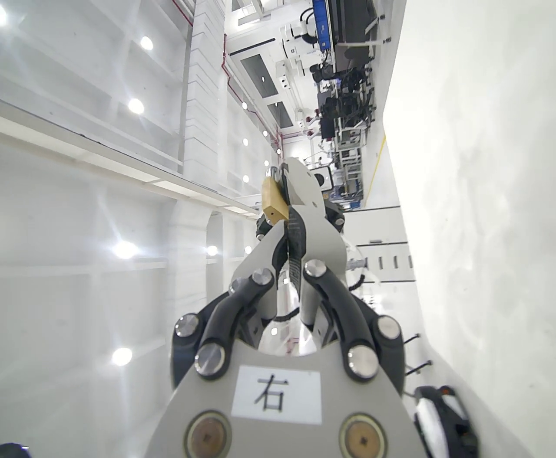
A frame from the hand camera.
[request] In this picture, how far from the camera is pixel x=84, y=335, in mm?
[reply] 2551 mm
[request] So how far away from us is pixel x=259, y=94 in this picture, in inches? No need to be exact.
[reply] 271 in
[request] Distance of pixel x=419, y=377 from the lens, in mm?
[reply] 2156 mm
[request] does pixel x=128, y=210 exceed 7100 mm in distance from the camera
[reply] no
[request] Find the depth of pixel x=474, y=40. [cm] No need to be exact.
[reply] 22 cm
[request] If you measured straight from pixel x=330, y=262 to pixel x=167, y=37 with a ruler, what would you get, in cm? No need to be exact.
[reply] 652 cm
